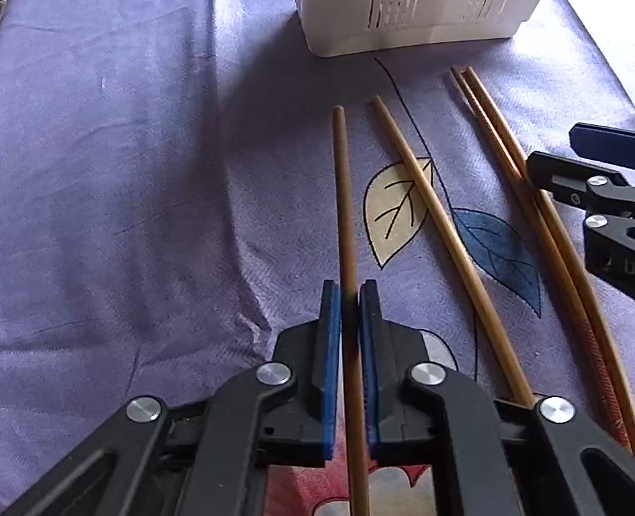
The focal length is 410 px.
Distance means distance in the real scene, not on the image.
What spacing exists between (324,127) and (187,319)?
0.108 meters

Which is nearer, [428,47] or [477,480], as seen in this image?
[477,480]

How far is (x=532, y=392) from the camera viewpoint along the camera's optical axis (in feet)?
0.517

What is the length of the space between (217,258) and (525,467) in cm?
14.2

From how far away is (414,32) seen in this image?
190 mm

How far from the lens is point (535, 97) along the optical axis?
19.6 centimetres

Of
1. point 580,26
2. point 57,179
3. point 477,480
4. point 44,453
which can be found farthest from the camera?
point 580,26

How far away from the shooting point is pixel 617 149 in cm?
15.2

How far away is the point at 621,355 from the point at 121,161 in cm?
26.7

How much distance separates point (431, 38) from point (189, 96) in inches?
5.29

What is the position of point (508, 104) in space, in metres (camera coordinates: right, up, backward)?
(0.103, 0.080, -0.194)

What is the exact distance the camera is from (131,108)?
0.194m

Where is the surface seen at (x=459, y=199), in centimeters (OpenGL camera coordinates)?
(6.5, 2.6, -18.1)

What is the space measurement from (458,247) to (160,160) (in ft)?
0.472

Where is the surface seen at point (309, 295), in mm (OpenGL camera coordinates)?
(-3, -16, -172)

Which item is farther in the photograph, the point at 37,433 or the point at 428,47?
the point at 428,47

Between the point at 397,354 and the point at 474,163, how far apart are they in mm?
128

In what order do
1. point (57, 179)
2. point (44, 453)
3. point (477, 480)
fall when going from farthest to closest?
point (57, 179), point (44, 453), point (477, 480)

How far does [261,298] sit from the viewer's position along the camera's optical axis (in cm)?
17.0

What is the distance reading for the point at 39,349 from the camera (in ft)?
0.536

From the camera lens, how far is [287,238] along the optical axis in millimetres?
177

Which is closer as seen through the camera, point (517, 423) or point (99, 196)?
point (517, 423)

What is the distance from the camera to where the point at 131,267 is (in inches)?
6.82
